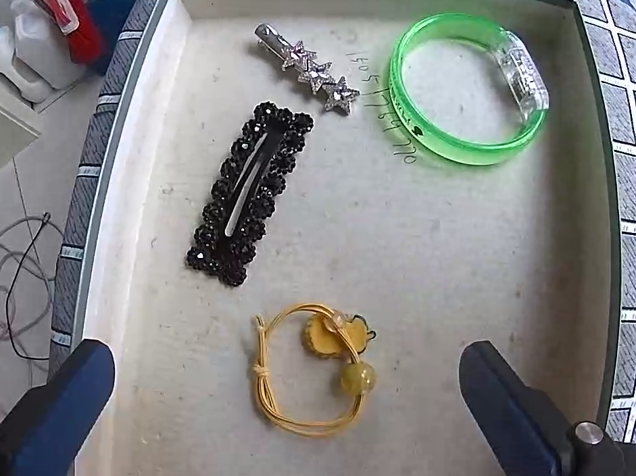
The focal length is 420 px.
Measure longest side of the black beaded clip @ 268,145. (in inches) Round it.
Around 3in, longest side.
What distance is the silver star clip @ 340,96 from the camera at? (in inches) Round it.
Maybe 7in.
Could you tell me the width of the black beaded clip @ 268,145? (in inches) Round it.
I'd say 1in.
